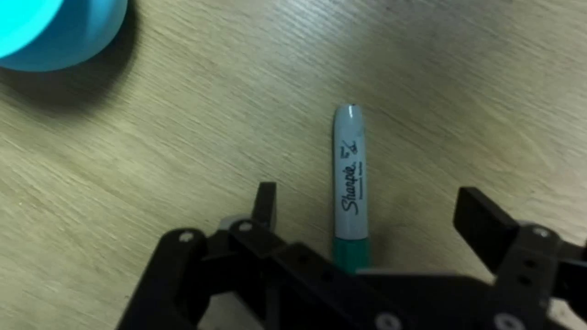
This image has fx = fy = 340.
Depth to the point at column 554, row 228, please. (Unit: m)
0.224 m
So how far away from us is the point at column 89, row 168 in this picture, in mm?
231 mm
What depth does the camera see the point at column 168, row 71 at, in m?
0.219 m
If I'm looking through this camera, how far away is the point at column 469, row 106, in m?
0.215 m
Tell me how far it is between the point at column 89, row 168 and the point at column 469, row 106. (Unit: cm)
25.6 cm
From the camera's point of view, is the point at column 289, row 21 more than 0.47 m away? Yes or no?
no
